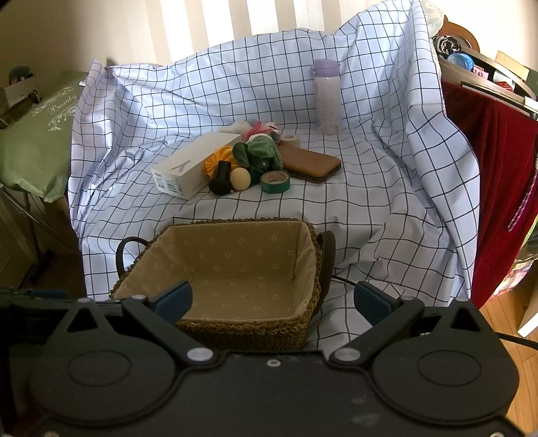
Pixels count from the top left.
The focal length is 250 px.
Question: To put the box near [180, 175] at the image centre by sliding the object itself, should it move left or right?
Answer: right

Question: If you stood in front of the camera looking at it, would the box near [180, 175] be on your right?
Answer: yes

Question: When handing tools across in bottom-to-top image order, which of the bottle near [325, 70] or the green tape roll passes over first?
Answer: the green tape roll

